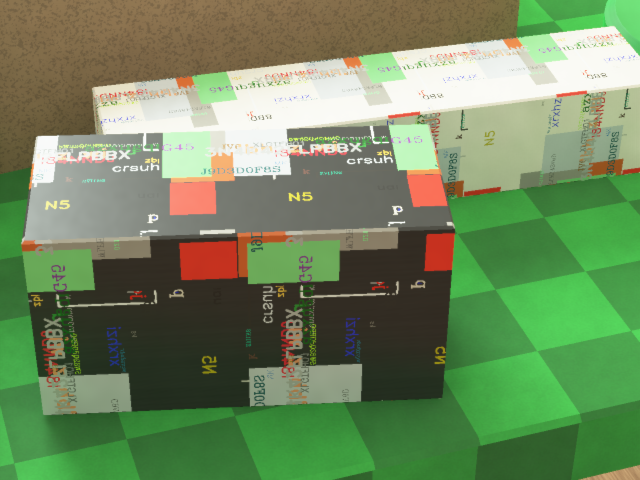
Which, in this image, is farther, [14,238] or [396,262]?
[14,238]

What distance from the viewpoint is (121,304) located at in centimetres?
46.6

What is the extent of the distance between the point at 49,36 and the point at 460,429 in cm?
21.7

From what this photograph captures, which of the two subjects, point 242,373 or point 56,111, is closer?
point 242,373

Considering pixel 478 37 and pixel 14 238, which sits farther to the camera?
pixel 478 37

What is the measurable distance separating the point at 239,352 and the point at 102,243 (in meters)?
0.06

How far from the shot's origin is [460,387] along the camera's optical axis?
1.651ft

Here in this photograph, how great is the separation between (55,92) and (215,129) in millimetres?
76

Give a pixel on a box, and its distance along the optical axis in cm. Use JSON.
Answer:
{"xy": [238, 268], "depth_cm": 46.1}

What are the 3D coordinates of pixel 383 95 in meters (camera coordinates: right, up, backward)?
(0.023, 0.053, -0.572)

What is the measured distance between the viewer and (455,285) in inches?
21.53

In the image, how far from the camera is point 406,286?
0.47m

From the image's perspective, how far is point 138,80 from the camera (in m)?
0.60

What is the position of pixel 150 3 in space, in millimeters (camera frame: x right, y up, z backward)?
(-64, 89, -587)

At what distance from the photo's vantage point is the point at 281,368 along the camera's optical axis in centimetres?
48.5

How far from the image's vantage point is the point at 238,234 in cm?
45.4

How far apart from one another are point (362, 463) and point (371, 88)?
0.16 m

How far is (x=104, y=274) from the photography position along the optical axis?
45.9 cm
